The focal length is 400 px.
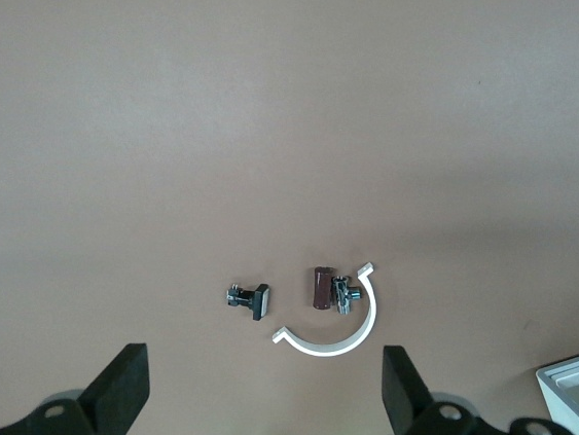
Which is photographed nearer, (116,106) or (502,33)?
(502,33)

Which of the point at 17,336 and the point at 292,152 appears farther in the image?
the point at 17,336

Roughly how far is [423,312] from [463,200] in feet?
0.615

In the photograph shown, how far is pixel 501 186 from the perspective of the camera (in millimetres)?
587

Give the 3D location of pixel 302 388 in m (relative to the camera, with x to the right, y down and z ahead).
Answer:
(0.022, 0.289, 0.673)

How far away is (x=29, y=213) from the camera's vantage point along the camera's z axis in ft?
2.101

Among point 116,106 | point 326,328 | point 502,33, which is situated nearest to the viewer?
point 502,33

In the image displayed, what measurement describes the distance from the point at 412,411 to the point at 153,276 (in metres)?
0.596

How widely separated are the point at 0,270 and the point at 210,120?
441 mm

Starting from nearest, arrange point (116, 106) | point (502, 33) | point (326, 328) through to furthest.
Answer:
1. point (502, 33)
2. point (116, 106)
3. point (326, 328)

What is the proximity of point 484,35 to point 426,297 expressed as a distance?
392 millimetres

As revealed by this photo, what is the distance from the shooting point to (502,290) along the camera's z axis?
619 millimetres

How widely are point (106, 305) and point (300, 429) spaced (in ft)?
1.294

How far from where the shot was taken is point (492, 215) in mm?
596

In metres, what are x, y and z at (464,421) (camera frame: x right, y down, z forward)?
(0.045, 0.052, 0.101)

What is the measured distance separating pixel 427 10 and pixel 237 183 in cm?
36.3

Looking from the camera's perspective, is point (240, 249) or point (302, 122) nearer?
point (302, 122)

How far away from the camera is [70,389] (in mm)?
700

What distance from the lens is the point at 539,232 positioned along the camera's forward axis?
598mm

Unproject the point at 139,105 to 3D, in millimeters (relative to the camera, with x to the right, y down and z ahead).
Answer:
(-225, -168, 595)

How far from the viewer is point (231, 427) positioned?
697 mm

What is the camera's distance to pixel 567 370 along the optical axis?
0.618m

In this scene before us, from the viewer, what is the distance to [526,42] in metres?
0.546
